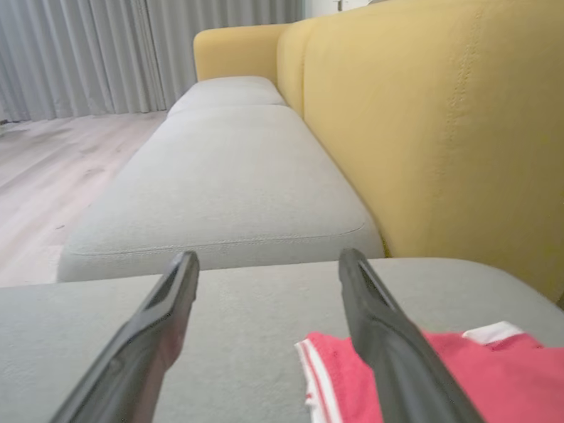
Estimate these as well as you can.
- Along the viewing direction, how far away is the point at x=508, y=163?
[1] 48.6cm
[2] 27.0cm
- 1
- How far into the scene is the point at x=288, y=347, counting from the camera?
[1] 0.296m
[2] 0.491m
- 1
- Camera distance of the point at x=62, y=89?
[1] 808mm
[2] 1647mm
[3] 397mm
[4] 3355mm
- 4
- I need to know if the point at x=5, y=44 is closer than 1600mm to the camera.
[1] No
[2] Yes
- 1
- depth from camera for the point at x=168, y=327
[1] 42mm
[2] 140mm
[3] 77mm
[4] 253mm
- 3
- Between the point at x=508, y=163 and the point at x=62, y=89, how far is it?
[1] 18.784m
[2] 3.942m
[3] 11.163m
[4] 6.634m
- 2
